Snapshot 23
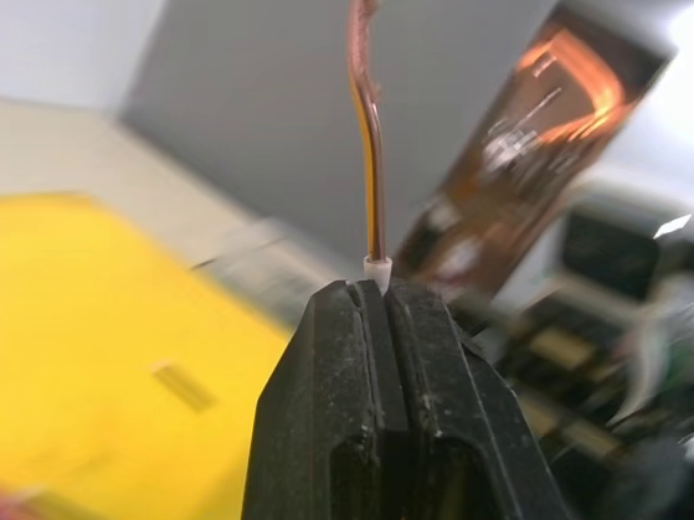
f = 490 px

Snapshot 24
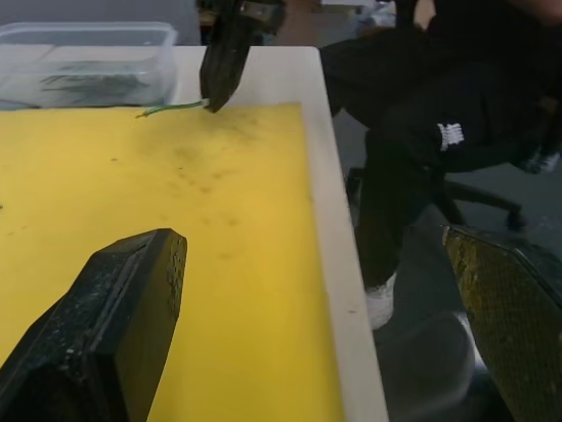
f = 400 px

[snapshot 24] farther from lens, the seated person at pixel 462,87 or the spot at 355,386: The seated person at pixel 462,87
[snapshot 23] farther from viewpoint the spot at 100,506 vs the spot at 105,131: The spot at 105,131
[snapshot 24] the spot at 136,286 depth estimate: 2.6 in
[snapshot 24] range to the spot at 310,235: 10.2 in
